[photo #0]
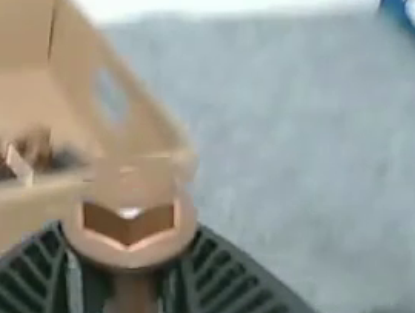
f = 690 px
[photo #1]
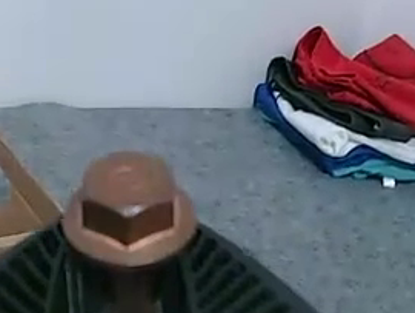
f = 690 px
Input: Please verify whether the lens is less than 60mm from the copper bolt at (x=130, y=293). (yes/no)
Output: no
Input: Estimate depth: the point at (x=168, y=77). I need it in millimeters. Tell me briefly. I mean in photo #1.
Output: Estimated at 698mm.
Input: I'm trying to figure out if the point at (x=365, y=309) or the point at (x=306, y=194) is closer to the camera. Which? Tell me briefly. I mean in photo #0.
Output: Going with the point at (x=365, y=309).
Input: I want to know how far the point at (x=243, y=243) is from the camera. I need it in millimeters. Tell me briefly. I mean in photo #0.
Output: About 420mm from the camera.
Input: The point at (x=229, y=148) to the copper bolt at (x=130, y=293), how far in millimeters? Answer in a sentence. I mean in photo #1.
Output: I get 566mm.
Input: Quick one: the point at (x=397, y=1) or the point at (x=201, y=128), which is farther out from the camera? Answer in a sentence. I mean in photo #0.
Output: The point at (x=397, y=1) is further away.
